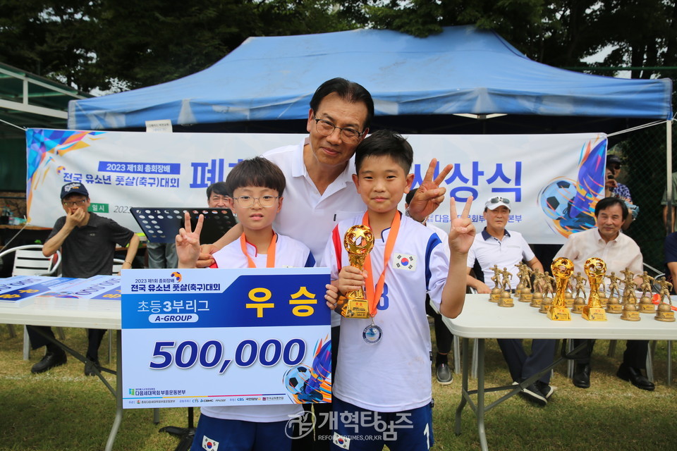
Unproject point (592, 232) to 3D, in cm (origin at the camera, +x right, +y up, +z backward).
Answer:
(214, -6, -389)

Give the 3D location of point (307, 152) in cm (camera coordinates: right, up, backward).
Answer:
(-13, 30, -188)

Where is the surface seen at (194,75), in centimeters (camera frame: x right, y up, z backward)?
(-202, 211, -646)

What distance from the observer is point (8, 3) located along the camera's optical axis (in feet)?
40.7

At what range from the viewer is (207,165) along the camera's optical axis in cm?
486

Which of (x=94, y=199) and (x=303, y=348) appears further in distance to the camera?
(x=94, y=199)

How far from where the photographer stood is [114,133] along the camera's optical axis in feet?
16.0

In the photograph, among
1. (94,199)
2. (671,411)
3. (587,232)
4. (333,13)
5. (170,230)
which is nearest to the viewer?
(170,230)

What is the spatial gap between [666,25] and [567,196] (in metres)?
7.67

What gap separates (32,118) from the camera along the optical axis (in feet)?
29.5

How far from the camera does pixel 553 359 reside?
403 centimetres

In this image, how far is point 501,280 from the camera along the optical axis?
403cm

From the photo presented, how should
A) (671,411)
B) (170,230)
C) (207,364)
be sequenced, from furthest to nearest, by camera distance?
(671,411), (170,230), (207,364)

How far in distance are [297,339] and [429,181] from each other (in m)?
0.76

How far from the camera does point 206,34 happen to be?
10297 millimetres

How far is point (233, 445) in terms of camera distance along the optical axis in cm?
162

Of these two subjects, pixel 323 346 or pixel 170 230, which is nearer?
pixel 323 346

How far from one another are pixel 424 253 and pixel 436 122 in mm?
5148

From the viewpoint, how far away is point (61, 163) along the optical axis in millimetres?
4930

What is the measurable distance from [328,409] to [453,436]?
132cm

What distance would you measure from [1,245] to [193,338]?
20.5 ft

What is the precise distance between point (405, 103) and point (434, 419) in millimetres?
3236

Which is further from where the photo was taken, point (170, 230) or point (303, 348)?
point (170, 230)
